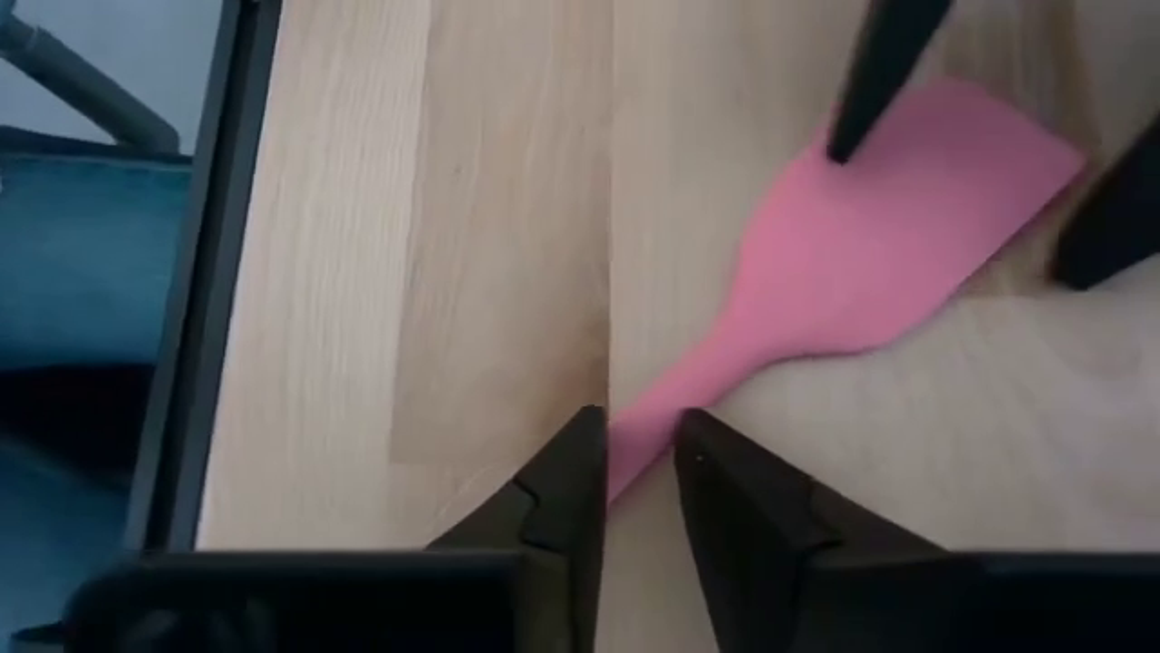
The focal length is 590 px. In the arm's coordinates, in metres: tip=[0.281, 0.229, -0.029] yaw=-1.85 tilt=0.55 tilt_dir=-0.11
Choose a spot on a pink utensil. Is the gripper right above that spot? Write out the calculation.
Pink utensil: pixel (876, 229)
Spot straight below the gripper: (639, 429)
Gap right in the picture ≈ 0.041 m
Gap up in the picture ≈ 0.034 m
Picture right, in the arm's axes = (cos(yaw), sin(yaw)) = (cos(-1.85), sin(-1.85)) = (-0.276, -0.961)
Picture up, in the arm's axes = (-sin(yaw), cos(yaw)) = (0.961, -0.276)
Move = gap right × picture right + gap up × picture up = 0.041 × (-0.276, -0.961) + 0.034 × (0.961, -0.276) = (0.021, -0.049) m
Target = tip + move = (0.281, 0.229) + (0.021, -0.049) = (0.302, 0.180) m
Length of the move = √(0.021² + (-0.049)²) = 0.053 m
Lined up (within 0.02 m)? 0.053 ≥ 0.02, so no
